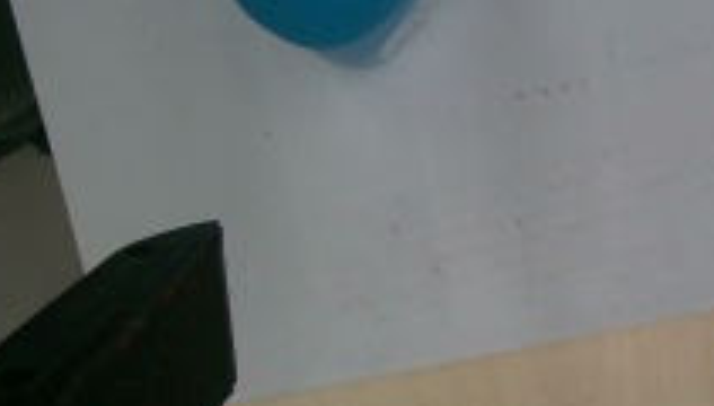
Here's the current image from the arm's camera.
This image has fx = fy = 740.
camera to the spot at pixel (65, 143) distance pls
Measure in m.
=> 0.345 meters.
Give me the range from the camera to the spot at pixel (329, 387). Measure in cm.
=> The camera is 35.0 centimeters from the spot at pixel (329, 387).
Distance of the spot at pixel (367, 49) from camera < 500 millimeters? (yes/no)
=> yes
